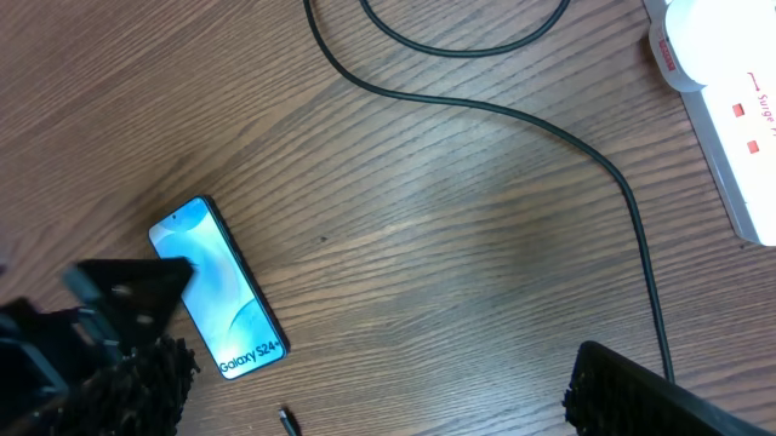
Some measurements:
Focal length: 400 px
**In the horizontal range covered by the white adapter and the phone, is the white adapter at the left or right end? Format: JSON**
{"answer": "right"}

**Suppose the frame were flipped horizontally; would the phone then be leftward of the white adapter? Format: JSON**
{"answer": "no"}

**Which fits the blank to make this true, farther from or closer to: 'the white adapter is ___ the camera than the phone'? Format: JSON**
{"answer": "closer to"}

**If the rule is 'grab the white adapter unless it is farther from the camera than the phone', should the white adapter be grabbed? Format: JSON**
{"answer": "yes"}

